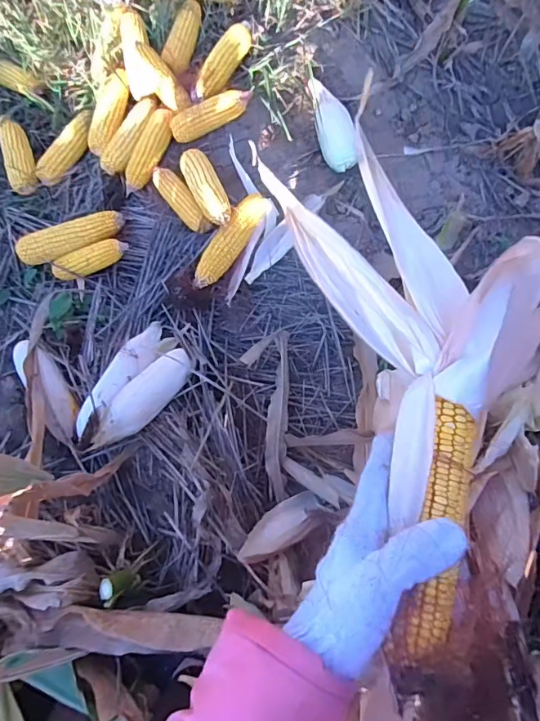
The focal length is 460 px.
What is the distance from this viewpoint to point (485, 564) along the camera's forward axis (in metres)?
0.57

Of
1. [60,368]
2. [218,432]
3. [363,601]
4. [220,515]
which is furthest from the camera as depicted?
[60,368]

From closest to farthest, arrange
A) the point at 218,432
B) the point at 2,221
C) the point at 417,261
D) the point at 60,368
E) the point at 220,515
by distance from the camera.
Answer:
the point at 417,261
the point at 220,515
the point at 218,432
the point at 60,368
the point at 2,221

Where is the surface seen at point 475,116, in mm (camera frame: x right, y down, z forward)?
(432, -512, 949)

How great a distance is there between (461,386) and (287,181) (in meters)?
0.65

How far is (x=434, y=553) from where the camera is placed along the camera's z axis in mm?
270

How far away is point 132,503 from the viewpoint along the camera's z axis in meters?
0.75

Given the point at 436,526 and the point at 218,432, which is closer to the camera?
the point at 436,526

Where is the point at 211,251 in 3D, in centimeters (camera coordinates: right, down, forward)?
(-10.0, -18.9, 79.1)

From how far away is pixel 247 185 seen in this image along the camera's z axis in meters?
0.86

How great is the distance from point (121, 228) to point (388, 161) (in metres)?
0.54

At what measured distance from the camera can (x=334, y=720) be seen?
10.80 inches

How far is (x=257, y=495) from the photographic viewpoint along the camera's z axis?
0.70 meters

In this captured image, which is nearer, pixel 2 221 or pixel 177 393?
pixel 177 393

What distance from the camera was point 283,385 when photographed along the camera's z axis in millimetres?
754

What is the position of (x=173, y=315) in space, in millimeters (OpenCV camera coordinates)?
(-174, -82, 826)

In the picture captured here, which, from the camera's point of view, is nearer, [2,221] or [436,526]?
[436,526]

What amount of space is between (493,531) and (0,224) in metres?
1.00

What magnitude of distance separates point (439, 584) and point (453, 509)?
4.7 centimetres

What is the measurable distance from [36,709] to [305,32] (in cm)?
130.5

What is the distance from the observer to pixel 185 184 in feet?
2.78

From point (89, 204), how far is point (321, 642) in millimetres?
898

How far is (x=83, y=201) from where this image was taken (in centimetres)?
92.5
